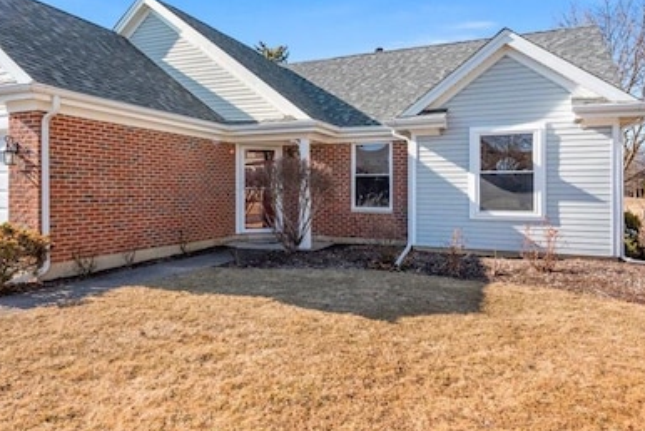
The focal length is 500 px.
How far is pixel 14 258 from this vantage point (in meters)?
7.31

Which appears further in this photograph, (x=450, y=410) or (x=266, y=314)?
(x=266, y=314)

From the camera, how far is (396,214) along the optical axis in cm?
1272

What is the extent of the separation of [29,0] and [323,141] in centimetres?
783

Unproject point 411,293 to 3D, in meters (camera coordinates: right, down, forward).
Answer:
(1.35, 1.18, 7.74)

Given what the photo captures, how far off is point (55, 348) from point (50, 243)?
3.59 meters

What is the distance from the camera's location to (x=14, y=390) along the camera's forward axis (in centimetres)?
418

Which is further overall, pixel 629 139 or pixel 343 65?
pixel 629 139

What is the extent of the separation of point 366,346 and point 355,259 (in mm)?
5331

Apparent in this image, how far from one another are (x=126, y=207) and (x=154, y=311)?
12.7 ft

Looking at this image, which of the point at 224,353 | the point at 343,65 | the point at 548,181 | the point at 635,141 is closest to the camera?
the point at 224,353

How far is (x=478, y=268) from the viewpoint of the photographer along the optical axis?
378 inches

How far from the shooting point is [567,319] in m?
6.52

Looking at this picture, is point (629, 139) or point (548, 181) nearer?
point (548, 181)

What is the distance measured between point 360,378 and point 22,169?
268 inches

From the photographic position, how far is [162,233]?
10.7 metres

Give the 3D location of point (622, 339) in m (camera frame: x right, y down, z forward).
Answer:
(3.34, 1.38, 5.80)

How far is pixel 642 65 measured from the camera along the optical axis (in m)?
23.4

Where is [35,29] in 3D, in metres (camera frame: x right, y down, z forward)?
(-6.10, -3.96, 10.05)

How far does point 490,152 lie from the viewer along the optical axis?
10.8m

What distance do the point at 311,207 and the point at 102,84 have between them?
5144 millimetres

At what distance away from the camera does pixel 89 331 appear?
18.6ft

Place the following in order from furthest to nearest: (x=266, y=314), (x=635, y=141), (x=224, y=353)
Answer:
(x=635, y=141) > (x=266, y=314) > (x=224, y=353)
